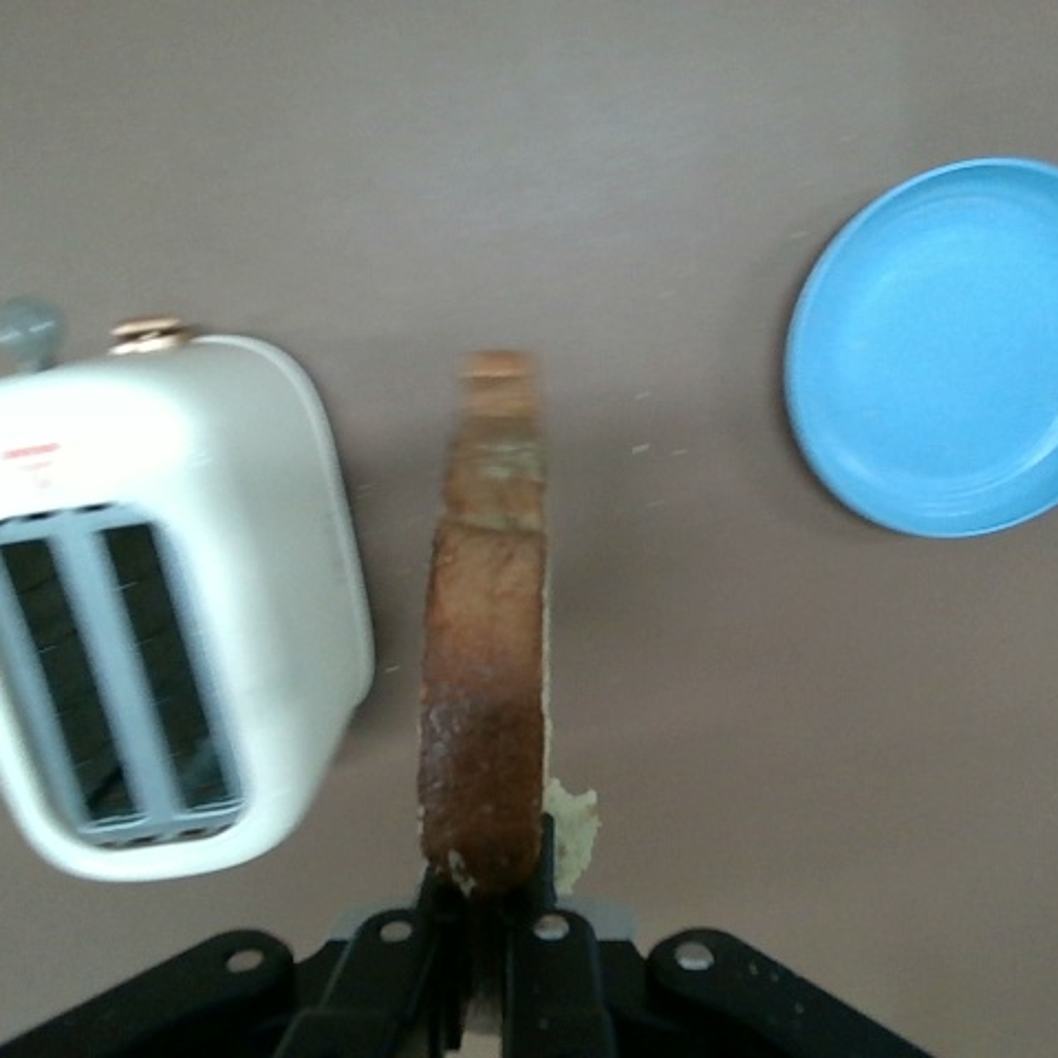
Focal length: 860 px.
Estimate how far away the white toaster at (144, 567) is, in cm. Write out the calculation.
True span ≈ 21.6 cm
Endpoints: (81, 363), (237, 863)
Span in the image = √((237 - 81)² + (863 - 363)²) = 524 px
Depth = focal length × true span / span in the image = 860 × 21.6 / 524 = 35.5 cm
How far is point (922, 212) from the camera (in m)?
0.442
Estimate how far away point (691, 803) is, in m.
0.550
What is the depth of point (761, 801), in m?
0.552
